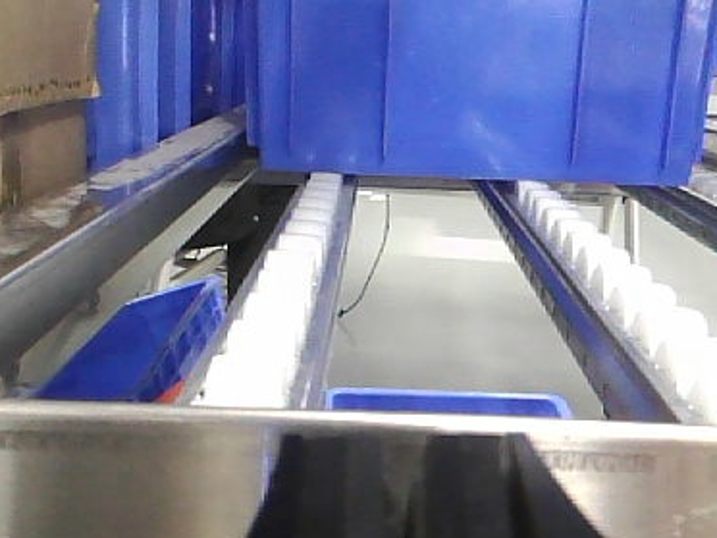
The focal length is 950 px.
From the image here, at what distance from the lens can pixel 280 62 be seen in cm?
68.6

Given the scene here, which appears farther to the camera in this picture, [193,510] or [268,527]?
[193,510]

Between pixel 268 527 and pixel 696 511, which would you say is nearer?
pixel 268 527

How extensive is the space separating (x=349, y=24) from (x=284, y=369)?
41.1 cm

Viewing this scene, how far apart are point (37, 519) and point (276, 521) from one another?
13.5 centimetres

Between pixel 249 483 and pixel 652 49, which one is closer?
pixel 249 483

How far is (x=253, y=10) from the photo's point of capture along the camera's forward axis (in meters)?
0.678

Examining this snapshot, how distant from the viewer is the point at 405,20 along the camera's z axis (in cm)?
66.7

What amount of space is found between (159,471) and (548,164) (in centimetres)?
54.4

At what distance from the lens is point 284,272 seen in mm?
405

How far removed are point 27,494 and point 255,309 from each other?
6.23 inches

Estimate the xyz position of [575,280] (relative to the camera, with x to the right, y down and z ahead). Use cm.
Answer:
(10.5, 0.6, 46.0)

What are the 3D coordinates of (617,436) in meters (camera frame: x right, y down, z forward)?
(0.058, 0.037, 0.211)

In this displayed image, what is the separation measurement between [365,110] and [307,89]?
0.143 feet

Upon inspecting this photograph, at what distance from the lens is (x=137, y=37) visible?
2.071 ft

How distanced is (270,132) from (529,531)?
627 mm

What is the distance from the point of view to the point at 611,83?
0.646m

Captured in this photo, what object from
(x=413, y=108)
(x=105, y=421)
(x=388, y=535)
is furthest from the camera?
(x=413, y=108)

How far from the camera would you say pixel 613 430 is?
0.212 m

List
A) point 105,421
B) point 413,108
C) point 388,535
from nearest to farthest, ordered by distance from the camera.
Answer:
point 388,535 < point 105,421 < point 413,108

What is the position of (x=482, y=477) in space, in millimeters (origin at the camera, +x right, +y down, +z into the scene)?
(13, 22, 99)

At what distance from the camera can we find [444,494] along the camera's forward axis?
9.6cm

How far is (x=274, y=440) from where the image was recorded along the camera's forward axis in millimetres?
213
